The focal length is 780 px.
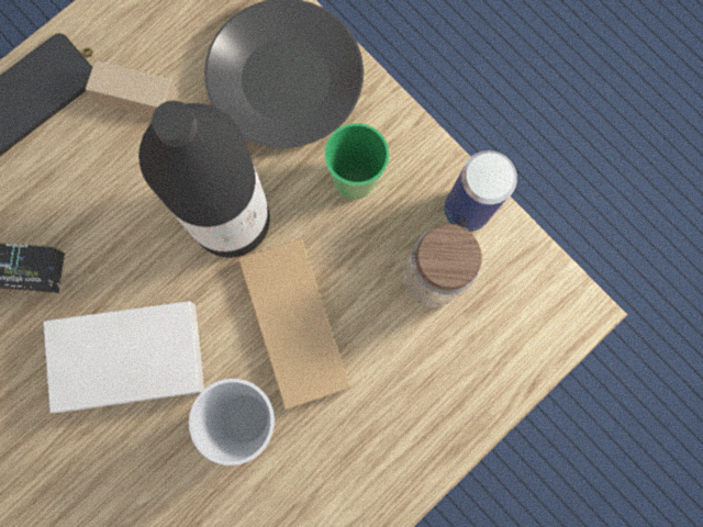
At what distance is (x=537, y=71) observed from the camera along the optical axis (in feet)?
5.319

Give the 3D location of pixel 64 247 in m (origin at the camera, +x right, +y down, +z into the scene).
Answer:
(-0.316, -0.018, 0.854)

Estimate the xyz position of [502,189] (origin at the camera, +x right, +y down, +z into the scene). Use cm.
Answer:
(14.3, -7.0, 73.6)

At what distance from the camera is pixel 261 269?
2.734ft

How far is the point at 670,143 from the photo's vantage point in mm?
1600

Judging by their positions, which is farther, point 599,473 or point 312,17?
point 599,473

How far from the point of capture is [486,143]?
1.592 meters

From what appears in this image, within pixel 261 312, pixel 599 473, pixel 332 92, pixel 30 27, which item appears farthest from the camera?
pixel 30 27

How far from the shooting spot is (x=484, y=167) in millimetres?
740

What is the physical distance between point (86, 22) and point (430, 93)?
0.853 m

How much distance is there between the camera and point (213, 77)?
87.0cm

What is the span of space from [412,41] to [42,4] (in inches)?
30.68

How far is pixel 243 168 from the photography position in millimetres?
632

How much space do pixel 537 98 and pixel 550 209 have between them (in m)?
0.237

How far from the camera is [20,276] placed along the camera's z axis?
81.2cm

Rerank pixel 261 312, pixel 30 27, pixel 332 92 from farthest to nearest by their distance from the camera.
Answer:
pixel 30 27 → pixel 332 92 → pixel 261 312

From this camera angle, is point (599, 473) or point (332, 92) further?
point (599, 473)

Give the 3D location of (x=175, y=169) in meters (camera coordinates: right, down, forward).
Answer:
(-0.135, -0.072, 0.595)

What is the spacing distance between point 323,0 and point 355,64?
0.835 m

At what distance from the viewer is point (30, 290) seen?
33.09 inches

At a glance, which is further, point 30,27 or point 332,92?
point 30,27

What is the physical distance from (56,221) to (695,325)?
4.020 feet

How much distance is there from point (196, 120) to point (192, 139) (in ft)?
0.050
